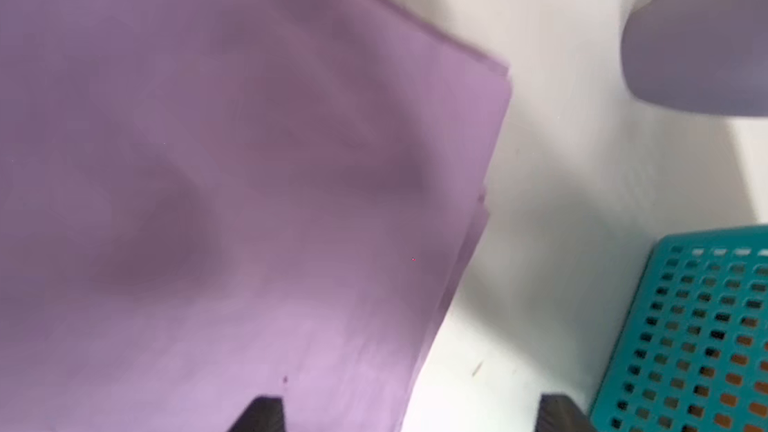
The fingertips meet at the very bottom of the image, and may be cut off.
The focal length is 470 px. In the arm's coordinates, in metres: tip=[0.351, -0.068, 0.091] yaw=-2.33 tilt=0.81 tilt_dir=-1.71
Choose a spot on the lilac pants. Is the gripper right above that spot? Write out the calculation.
Lilac pants: pixel (45, 104)
Spot straight below the gripper: (259, 305)
Gap right in the picture ~ -0.055 m
Gap up in the picture ~ 0.061 m
Picture right, in the arm's axes = (cos(yaw), sin(yaw)) = (cos(-2.33), sin(-2.33)) = (-0.688, -0.725)
Picture up, in the arm's axes = (-sin(yaw), cos(yaw)) = (0.725, -0.688)
Move = gap right * picture right + gap up * picture up = -0.055 * (-0.688, -0.725) + 0.061 * (0.725, -0.688) = (0.082, -0.002) m
New position = tip + move = (0.351, -0.068) + (0.082, -0.002) = (0.433, -0.070) m
Distance to move = sqrt(0.082**2 + (-0.002)**2) = 0.082 m
Lined up (within 0.02 m)? 0.082 >= 0.02, so no
